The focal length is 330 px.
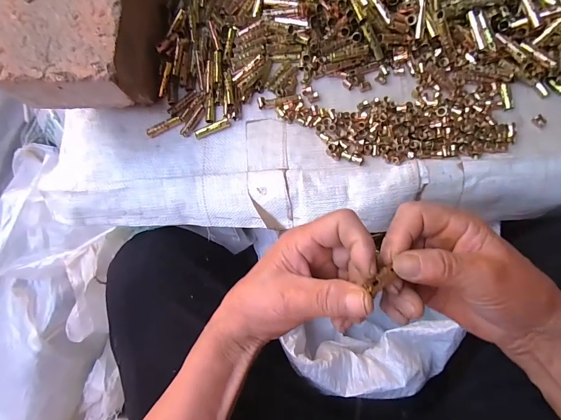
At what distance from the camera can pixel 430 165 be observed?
1.059ft

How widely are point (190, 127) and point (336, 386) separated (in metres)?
0.33

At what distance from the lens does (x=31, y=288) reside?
0.52m

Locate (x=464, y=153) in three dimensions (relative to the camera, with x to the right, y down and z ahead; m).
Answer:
(0.180, -0.055, 0.322)

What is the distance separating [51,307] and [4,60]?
0.38 meters

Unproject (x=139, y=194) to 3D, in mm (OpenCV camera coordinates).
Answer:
(-152, -16, 348)

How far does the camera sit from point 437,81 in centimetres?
33.7

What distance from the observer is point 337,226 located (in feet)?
0.70

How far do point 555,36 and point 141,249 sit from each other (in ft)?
1.53

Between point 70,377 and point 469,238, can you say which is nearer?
point 469,238

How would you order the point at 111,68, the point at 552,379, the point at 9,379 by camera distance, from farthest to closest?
the point at 9,379
the point at 111,68
the point at 552,379

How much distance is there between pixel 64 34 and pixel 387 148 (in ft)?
1.01

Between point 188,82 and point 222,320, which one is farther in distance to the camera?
point 188,82

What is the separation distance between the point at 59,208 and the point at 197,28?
0.26 metres

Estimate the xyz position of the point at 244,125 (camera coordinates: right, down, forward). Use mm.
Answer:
(-39, -92, 354)

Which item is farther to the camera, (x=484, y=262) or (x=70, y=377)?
(x=70, y=377)

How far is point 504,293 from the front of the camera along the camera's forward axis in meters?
0.20

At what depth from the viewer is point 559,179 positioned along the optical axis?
0.31 meters

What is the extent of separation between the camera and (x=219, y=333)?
249 mm

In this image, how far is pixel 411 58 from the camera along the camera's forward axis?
34.1cm

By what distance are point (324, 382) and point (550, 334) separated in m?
0.22

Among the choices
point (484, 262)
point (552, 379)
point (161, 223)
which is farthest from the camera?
point (161, 223)

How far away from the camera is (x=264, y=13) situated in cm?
36.7
